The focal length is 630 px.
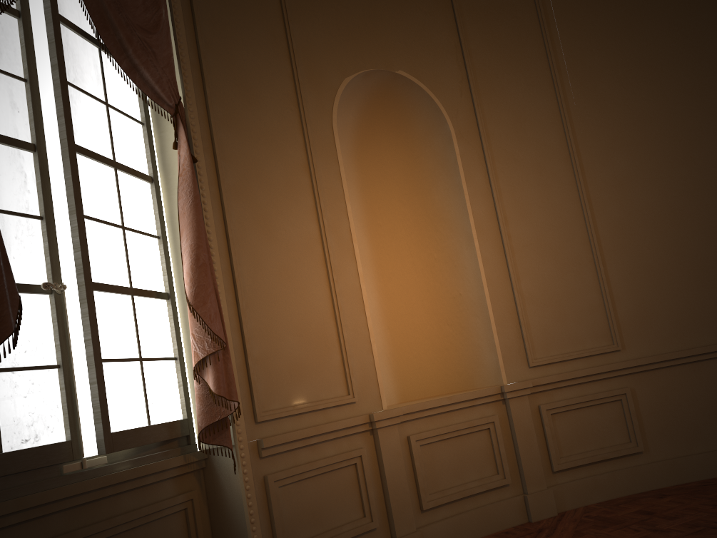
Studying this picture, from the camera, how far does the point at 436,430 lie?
12.7 feet

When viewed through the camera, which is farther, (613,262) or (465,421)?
(613,262)

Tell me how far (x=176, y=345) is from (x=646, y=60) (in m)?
3.94

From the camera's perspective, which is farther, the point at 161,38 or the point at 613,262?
the point at 613,262

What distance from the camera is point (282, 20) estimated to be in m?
4.05

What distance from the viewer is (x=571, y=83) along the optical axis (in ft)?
15.6

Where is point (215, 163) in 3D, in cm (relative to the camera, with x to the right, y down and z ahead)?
(-75, -56, 341)

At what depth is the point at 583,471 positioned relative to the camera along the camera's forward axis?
418cm

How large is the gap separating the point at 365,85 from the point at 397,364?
1968 millimetres

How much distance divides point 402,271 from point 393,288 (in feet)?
0.48

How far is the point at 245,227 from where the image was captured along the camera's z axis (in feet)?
11.3

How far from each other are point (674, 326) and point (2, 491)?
4.12 m

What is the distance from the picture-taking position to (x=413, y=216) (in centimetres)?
467

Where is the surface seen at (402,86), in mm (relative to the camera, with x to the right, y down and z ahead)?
(317, -1296, 4559)

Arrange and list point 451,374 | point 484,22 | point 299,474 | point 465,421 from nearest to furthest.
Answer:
1. point 299,474
2. point 465,421
3. point 451,374
4. point 484,22

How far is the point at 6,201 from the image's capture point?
2.61 meters

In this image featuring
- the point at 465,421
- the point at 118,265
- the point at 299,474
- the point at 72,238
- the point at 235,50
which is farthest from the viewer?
the point at 465,421

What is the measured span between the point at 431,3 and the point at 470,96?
0.75 m

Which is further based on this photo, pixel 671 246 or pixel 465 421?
pixel 671 246

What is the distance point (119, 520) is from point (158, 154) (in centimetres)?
186

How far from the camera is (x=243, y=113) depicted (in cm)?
366

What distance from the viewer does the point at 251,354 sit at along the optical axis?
324cm

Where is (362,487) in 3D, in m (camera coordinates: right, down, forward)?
(0.02, 1.23, 3.51)
